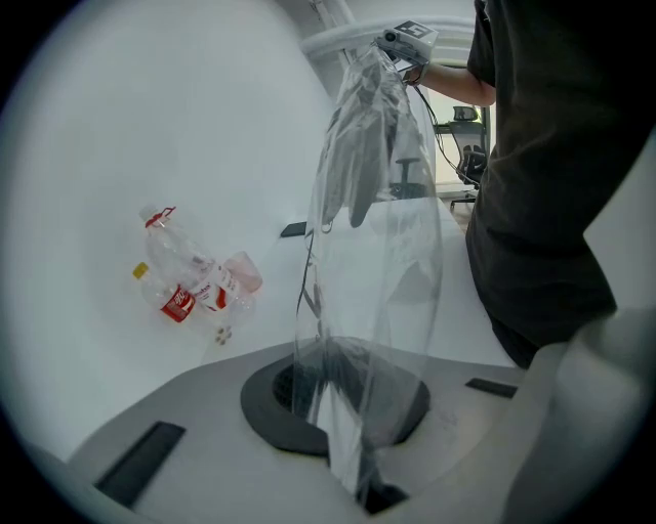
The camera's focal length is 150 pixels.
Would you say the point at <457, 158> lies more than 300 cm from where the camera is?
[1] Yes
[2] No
2
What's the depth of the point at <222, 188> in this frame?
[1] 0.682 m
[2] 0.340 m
2
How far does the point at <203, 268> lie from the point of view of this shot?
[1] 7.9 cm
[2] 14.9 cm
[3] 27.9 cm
3
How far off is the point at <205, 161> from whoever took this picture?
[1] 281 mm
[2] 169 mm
1
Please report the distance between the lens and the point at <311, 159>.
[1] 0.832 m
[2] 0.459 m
1
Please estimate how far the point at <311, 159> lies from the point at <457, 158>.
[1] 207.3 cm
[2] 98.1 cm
1
